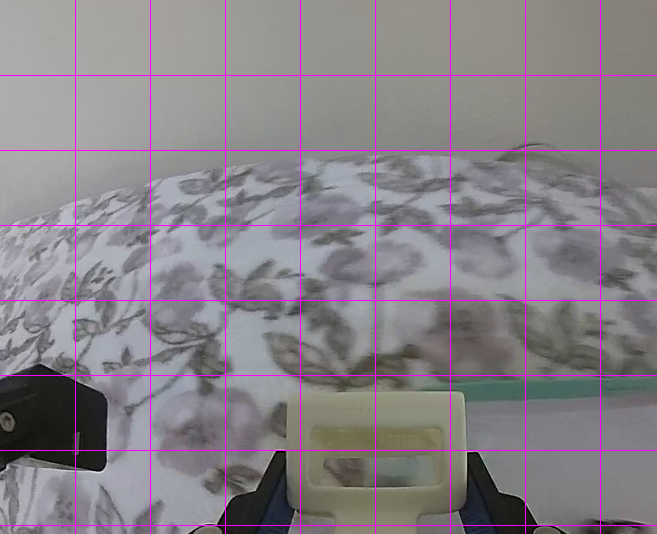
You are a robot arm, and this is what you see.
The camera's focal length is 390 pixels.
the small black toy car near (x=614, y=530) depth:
10.3 centimeters
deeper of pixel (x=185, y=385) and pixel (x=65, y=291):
pixel (x=65, y=291)
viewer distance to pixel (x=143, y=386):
23.9 centimeters
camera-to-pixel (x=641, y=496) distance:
12.6 centimeters
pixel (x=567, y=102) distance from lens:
31.9 centimeters
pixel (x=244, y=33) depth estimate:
35.4 centimeters
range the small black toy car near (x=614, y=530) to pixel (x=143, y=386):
28.6 centimeters
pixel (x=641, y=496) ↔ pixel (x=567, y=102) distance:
35.6 centimeters
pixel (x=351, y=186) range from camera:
35.6 centimeters
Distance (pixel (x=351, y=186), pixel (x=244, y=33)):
20.9 centimeters
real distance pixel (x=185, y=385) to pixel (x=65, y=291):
23.1 centimeters
